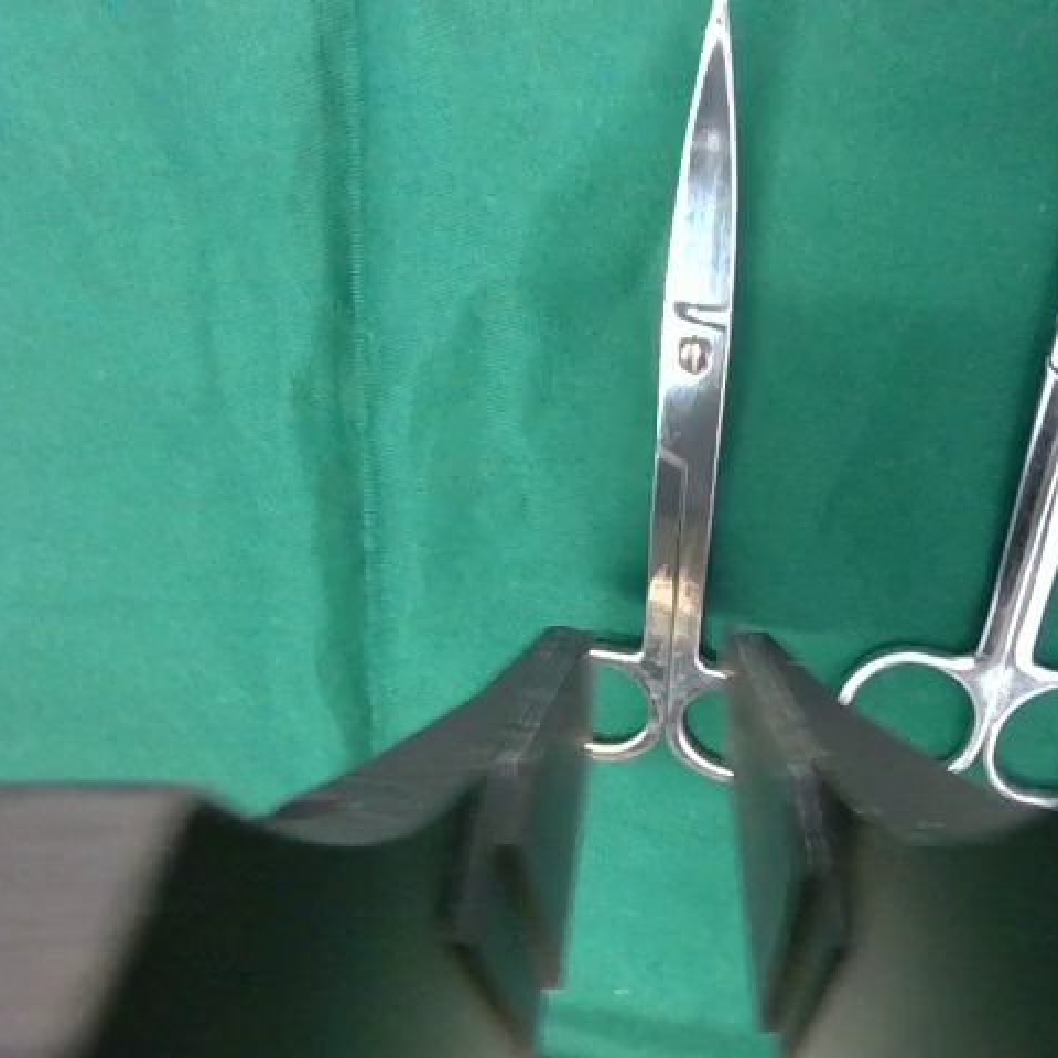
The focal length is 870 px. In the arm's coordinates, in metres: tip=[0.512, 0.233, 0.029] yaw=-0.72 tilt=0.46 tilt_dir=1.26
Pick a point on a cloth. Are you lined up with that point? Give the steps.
Cloth: at (314, 263)
Where the gripper would land: (657, 595)
Offset right in the image ≈ -0.059 m
Offset up in the image ≈ 0.058 m
Image right, in the arm's axes = (cos(yaw), sin(yaw)) = (cos(-0.72), sin(-0.72)) = (0.752, -0.659)
Image up, in the arm's axes = (-sin(yaw), cos(yaw)) = (0.659, 0.752)
Move = offset right × image right + offset up × image up = -0.059 × (0.752, -0.659) + 0.058 × (0.659, 0.752) = (-0.006, 0.082) m
New position = tip + move = (0.512, 0.233) + (-0.006, 0.082) = (0.506, 0.315) m
Distance to move = √((-0.006)² + 0.082²) = 0.082 m
Lined up (within 0.02 m)? 0.082 ≥ 0.02, so no
